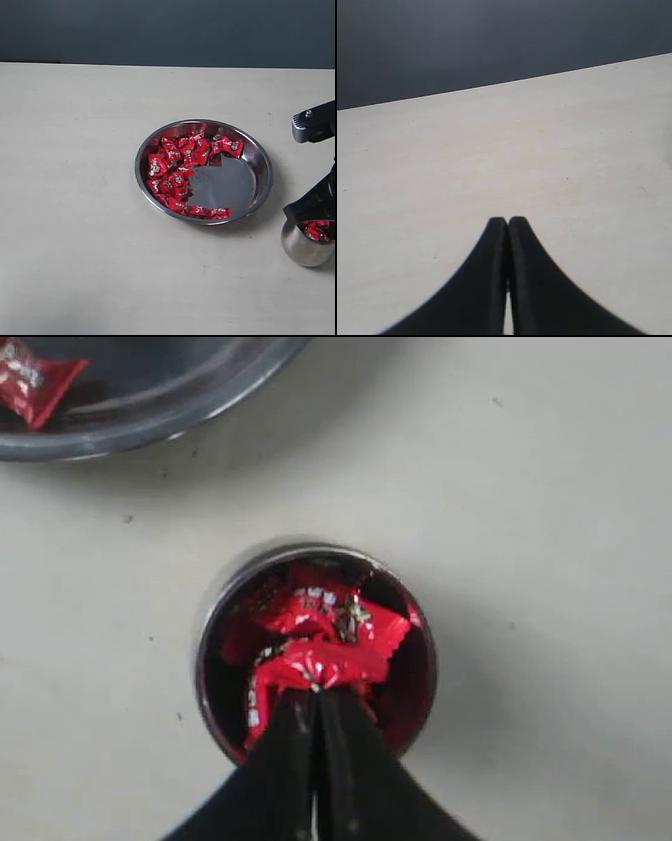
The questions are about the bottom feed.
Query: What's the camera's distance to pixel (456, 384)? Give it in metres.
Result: I'd say 0.244 m.
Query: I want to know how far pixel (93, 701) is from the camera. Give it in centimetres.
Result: I'd say 23.1 cm.
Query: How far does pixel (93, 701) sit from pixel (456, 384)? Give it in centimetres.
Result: About 19.1 cm.
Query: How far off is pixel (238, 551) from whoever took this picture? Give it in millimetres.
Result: 236 mm or so.
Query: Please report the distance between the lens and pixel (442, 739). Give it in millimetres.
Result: It's roughly 254 mm from the lens.
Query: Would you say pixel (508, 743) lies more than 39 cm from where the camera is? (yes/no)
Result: No.
